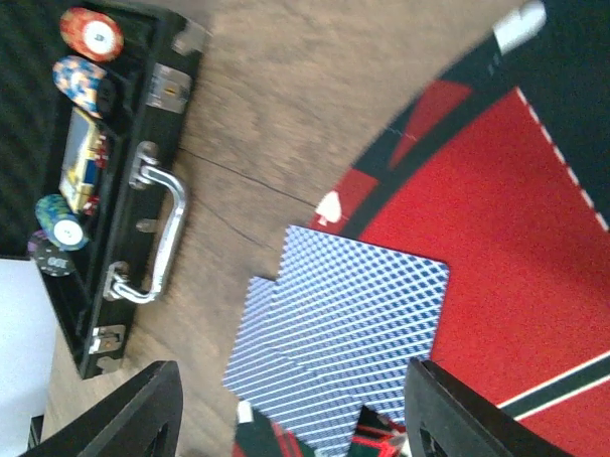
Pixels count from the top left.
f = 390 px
Query: Tell me whether the jaws would still fall short of the blue diamond-backed playing card at pixel (353, 311) once pushed 2.8 cm along their axis. (Y/N)
Result: Y
Query: aim check on the blue diamond-backed playing card at pixel (353, 311), tolerance 2 cm
(Y/N)
Result: N
Query: Question for the scene: gripper goes 60 cm ahead in its facing direction — is the chip at pixel (90, 32) still beyond it? (Y/N)
Result: N
Query: In which lateral direction, left or right, does the chip at pixel (90, 32) sit relative to the gripper?
Result: left
